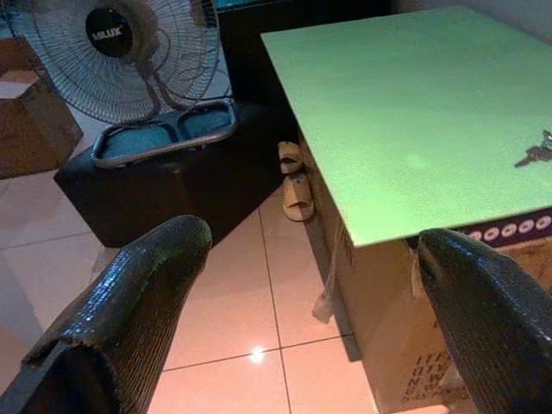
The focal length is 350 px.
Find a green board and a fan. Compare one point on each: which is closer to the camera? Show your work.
Green board: at (418, 107), depth ≈ 47.4 cm
Fan: at (133, 64), depth ≈ 77.5 cm
Comparison: 47.4 < 77.5
Closer: green board
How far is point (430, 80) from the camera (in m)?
0.528
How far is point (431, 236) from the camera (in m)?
0.095
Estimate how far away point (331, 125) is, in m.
0.459
